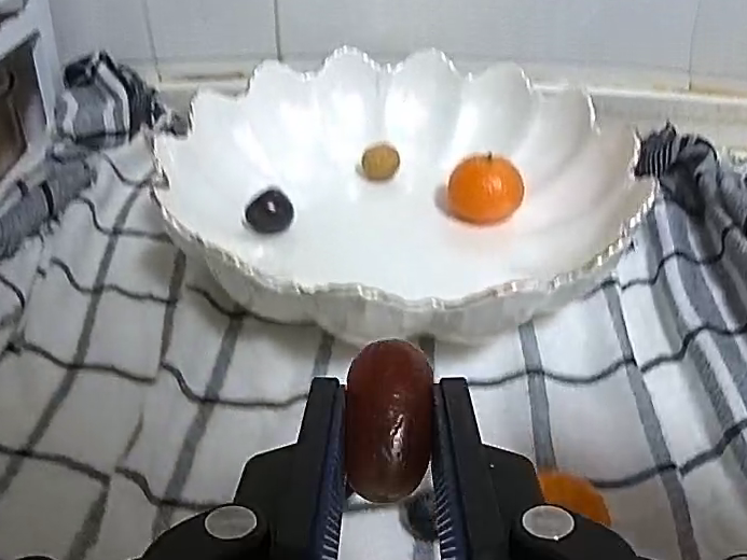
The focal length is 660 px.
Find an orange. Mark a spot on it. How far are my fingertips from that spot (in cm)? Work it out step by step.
Where the fingertips would meet: pixel (385, 399), depth ≈ 13.1 cm
Orange: pixel (487, 189), depth ≈ 39.7 cm
Forward = object depth - fingertip depth = 39.7 - 13.1 = 26.6 cm
Right of the fingertips ≈ 6.1 cm
Down from the fingertips ≈ -5.8 cm
Distance = √(forward² + right² + down²) = √(26.6² + 6.1² + (-5.8)²) = 27.9 cm
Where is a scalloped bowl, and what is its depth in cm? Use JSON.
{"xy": [368, 261], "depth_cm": 38.2}
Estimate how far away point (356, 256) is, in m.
0.387
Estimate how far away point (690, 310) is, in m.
0.329
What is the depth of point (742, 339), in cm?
32.1
